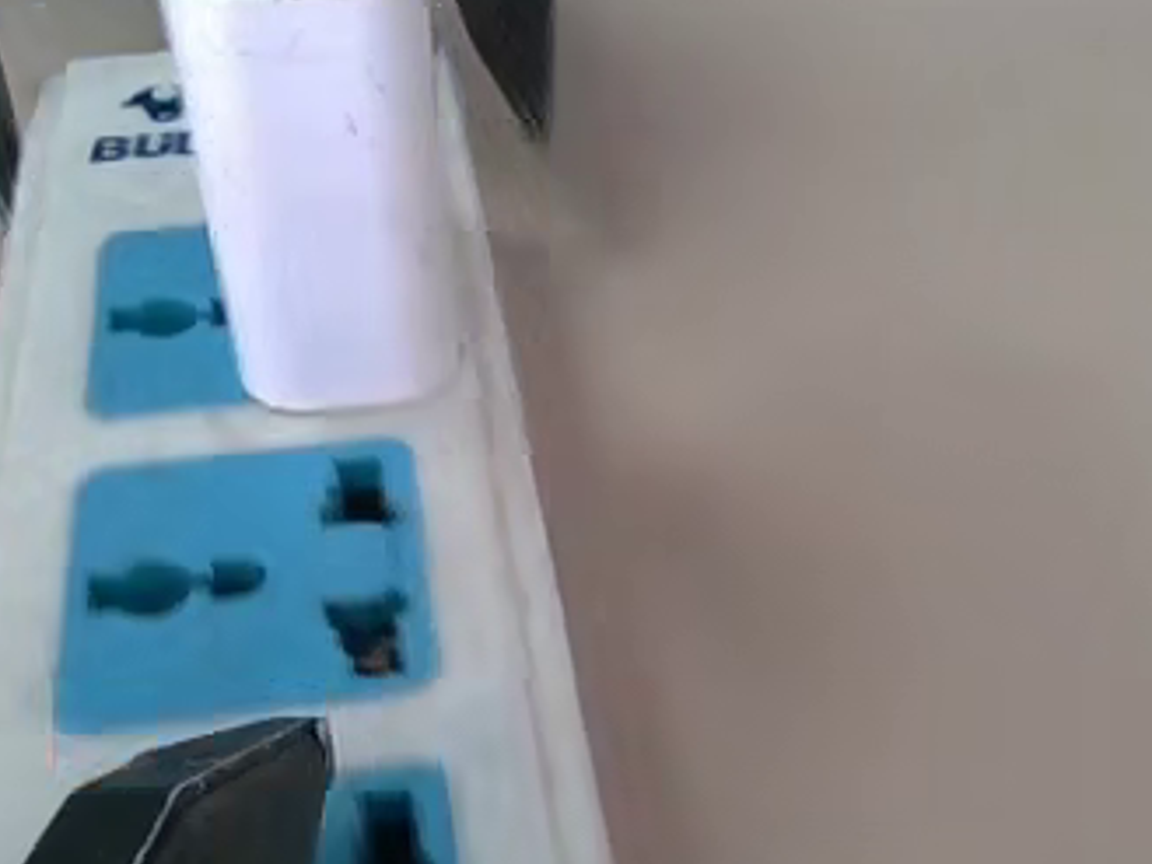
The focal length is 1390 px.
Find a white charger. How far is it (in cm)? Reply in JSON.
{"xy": [306, 96], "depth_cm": 12.0}
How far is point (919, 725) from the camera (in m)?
0.16
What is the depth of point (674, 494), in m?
0.18
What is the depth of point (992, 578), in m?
0.18
